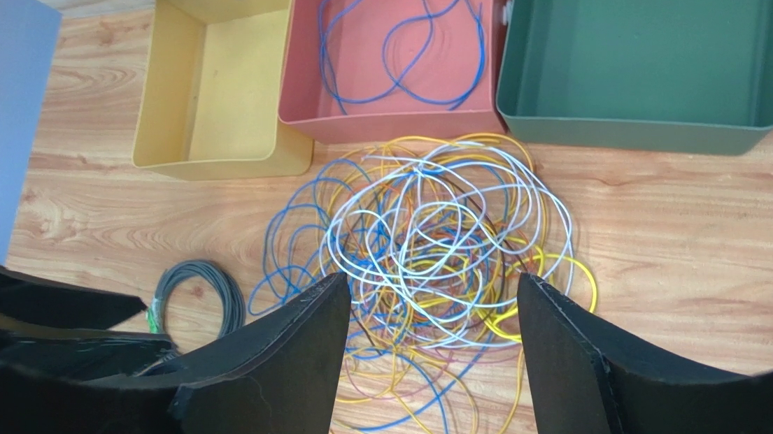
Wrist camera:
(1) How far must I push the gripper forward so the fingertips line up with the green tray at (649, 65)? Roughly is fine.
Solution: 25 centimeters
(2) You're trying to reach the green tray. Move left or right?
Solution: Right
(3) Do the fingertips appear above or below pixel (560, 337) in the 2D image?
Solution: Above
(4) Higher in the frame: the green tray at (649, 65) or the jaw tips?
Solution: The green tray at (649, 65)
